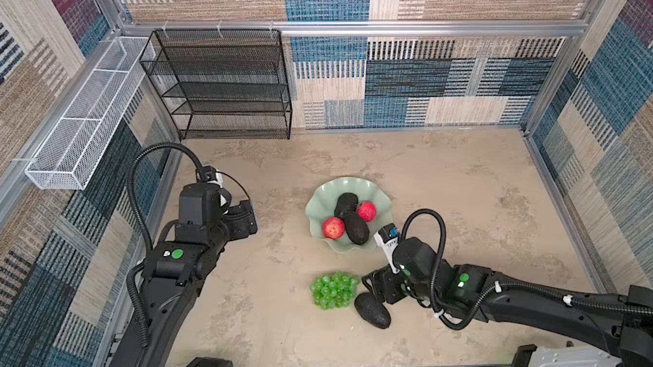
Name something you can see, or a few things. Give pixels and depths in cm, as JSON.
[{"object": "black wire shelf rack", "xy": [232, 82], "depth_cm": 112.3}]
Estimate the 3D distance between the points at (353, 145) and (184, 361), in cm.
75.2
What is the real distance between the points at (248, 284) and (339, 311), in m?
0.236
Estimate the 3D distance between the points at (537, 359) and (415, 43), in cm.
80.2
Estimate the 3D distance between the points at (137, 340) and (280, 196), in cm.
64.5
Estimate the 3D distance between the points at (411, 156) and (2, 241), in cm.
98.5
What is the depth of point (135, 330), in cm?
44.7
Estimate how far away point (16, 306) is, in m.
0.650
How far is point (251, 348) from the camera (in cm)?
81.5
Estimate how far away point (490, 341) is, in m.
0.820
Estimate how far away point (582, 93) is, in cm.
100.5
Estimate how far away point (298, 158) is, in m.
1.176
